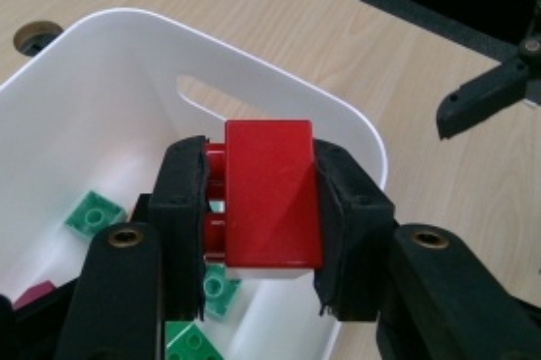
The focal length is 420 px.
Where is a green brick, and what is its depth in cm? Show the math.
Location: (97, 213)
Edges: (84, 235), (110, 201)
Apparent size = √((110 - 84)² + (235 - 201)²) = 43 px
Real size ≈ 2.9 cm
Depth = focal length × real size / apparent size = 420 × 2.9 / 43 = 28.3 cm
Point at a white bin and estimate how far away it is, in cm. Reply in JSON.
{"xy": [68, 134], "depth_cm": 26.8}
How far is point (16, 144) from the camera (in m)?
0.228
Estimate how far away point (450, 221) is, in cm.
35.3
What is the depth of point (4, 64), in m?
0.395
